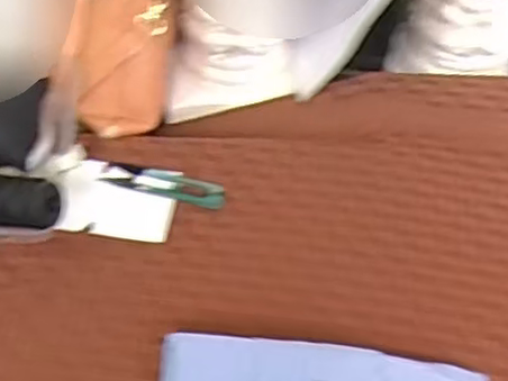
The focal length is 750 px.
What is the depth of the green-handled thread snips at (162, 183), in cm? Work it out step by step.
Opposite edges: (102, 167), (225, 199)
True span: about 10.4 cm
Apparent span = sqrt((225 - 102)^2 + (199 - 167)^2) = 127 px
Depth = focal length * true span / apparent span = 750 * 10.4 / 127 = 61.4 cm
